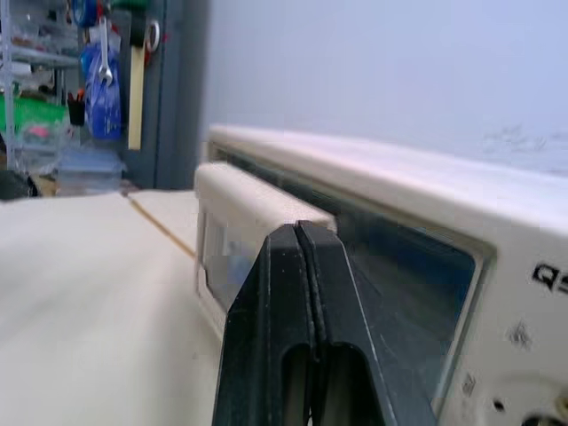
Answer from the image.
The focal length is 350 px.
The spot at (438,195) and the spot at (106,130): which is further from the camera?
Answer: the spot at (106,130)
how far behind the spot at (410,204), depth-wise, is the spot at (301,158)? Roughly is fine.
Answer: roughly 6 cm
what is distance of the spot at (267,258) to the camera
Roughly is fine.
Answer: roughly 7 cm
